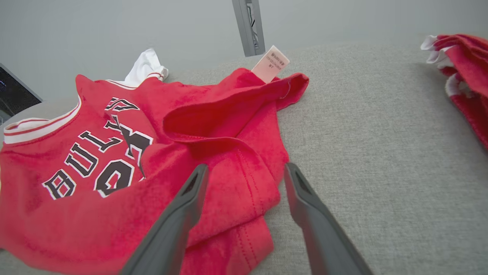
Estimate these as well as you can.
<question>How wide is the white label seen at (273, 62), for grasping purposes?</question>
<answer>approximately 2.1 centimetres</answer>
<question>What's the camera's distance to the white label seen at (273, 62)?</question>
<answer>approximately 18.0 centimetres</answer>
